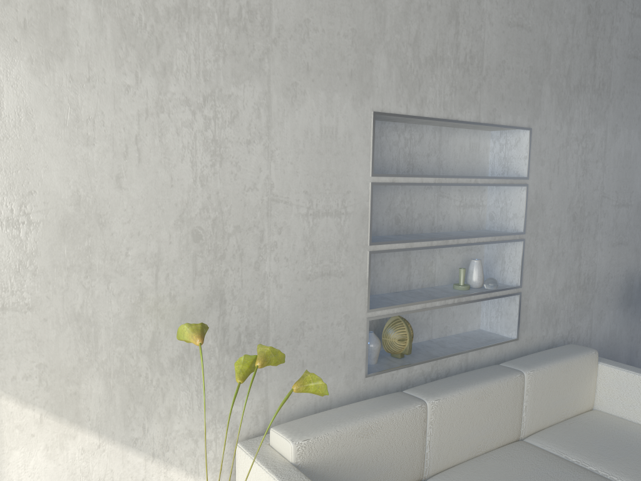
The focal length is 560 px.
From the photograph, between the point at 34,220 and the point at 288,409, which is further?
the point at 288,409

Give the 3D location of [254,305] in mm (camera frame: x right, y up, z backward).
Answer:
(-213, -211, -1790)

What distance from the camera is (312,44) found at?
5.93 feet

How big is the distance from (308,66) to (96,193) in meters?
0.79

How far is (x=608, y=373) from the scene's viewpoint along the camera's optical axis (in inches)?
102

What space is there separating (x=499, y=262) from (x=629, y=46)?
1.37m

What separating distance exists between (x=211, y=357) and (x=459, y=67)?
1.46 metres

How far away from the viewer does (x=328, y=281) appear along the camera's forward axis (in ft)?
6.40

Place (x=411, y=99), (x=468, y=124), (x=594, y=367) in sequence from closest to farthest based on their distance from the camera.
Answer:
(x=411, y=99), (x=468, y=124), (x=594, y=367)

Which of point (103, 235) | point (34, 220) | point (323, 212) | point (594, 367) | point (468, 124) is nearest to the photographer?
point (34, 220)

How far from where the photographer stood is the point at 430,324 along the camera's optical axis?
258 cm

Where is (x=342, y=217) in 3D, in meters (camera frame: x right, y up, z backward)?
(0.08, 0.08, -1.95)

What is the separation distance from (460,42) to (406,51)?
0.30 metres

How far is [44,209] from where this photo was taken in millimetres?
1410

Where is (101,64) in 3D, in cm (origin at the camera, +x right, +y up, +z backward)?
(-57, 46, -145)

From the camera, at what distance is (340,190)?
76.3 inches

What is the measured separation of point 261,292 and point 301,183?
1.25 ft

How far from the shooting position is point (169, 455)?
5.50 feet

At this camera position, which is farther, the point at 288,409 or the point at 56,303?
the point at 288,409

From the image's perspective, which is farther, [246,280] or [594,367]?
[594,367]

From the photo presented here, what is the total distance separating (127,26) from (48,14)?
191 millimetres

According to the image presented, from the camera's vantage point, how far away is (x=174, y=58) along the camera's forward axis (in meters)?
1.56

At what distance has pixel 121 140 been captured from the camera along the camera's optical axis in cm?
150
